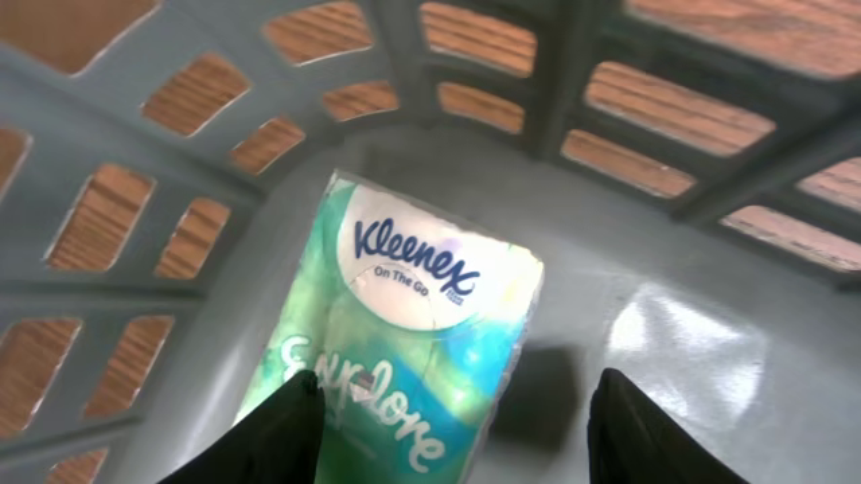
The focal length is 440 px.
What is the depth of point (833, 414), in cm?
9.8
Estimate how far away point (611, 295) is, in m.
0.109
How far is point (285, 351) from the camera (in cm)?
9.2
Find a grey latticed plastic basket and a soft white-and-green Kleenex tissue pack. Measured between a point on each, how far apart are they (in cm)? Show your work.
Grey latticed plastic basket: at (692, 199), depth ≈ 8.9 cm
Soft white-and-green Kleenex tissue pack: at (413, 296), depth ≈ 8.1 cm
Gap across the image ≈ 6.0 cm
Depth gap = 8.9 − 8.1 = 0.8 cm
Total distance = √(gap across the image² + depth gap²) = √(6.0² + 0.8²) = 6.1 cm
